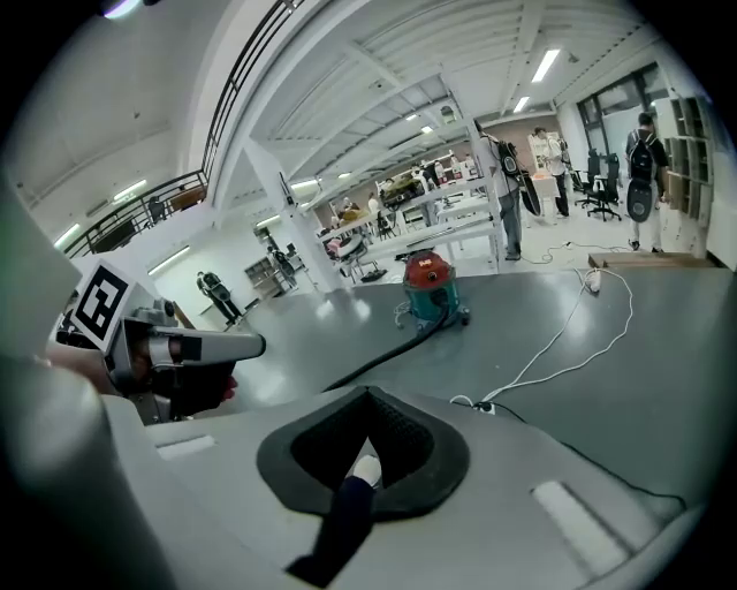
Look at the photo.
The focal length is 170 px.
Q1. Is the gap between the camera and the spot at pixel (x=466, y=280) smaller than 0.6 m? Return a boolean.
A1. false

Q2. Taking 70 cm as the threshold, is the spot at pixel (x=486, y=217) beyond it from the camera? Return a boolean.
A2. true

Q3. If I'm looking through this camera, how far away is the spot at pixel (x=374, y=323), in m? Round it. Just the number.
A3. 1.40

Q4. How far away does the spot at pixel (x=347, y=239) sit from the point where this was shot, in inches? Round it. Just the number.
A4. 79

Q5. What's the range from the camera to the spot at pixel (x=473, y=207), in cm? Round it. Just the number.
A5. 153

